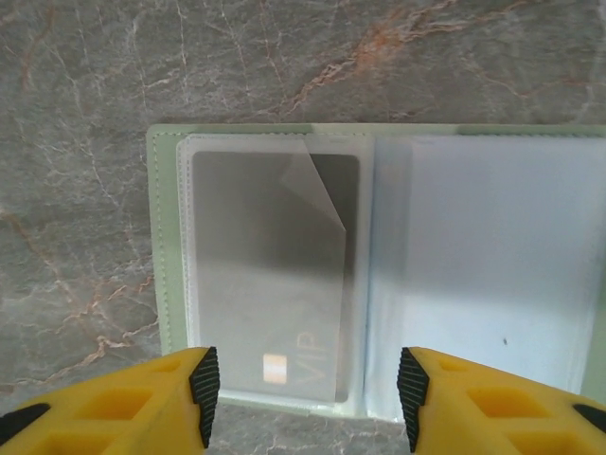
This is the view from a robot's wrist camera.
depth of the spot at pixel <590, 88> = 10.6 centimetres
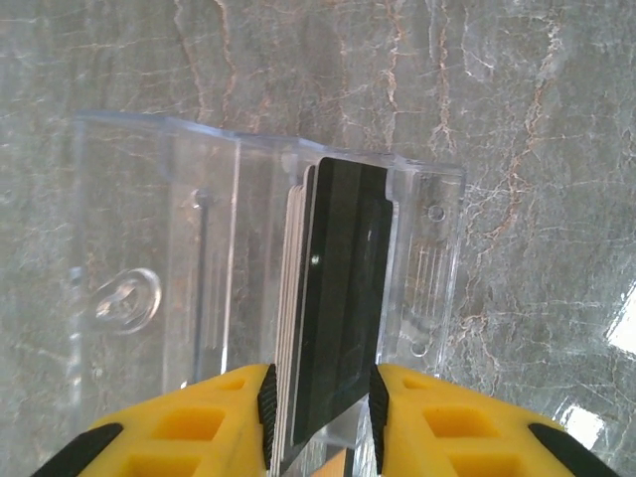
depth of the spot at pixel <23, 60> = 20.6 centimetres
